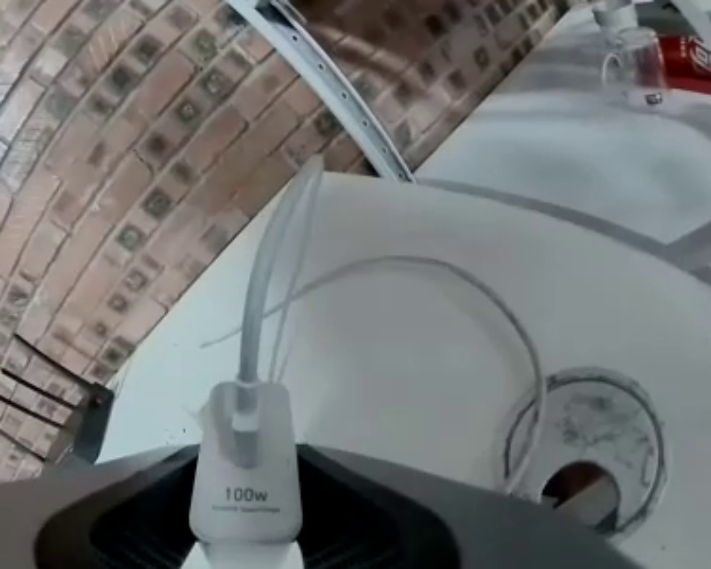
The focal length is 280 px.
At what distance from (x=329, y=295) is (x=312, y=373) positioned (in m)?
0.066

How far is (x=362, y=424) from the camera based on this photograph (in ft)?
0.463

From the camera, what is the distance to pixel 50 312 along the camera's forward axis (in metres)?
0.340

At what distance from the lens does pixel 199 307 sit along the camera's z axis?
38.0 centimetres

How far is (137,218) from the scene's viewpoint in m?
0.381

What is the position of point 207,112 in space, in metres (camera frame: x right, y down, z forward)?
(-0.216, -0.285, 0.380)

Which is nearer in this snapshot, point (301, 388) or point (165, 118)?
point (301, 388)

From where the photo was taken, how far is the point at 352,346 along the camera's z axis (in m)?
0.180

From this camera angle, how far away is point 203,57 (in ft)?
1.128

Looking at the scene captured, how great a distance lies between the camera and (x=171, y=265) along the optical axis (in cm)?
44.0

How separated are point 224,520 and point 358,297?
16.1cm

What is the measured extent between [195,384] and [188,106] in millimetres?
422

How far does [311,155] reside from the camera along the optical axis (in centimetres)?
49.1

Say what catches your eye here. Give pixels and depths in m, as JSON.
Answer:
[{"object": "white charger", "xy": [242, 500], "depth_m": 0.067}, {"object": "table", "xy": [409, 341], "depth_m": 0.161}]

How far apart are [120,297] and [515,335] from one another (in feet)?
1.894

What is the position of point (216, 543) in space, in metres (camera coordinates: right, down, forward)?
(-0.034, 0.077, 0.057)

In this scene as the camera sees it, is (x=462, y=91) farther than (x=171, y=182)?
Yes

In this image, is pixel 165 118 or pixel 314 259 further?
pixel 165 118
